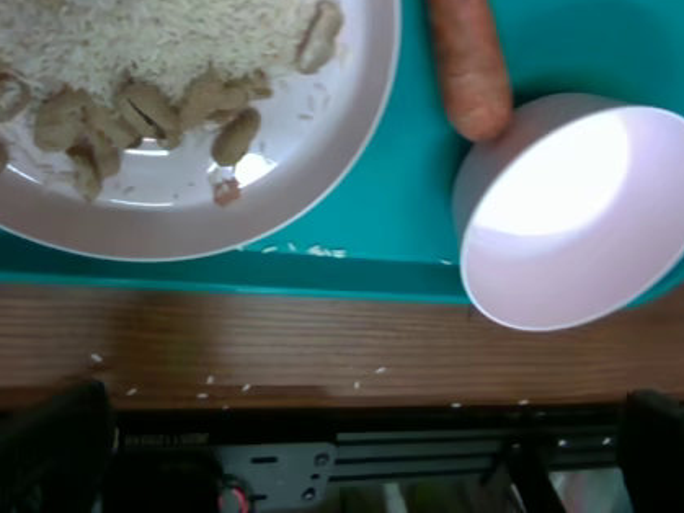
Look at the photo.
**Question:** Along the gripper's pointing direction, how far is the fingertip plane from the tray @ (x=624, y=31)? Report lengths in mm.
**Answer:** 181 millimeters.

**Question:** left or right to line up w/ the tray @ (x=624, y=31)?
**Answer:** Right.

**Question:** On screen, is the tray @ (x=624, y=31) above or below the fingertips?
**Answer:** Above.

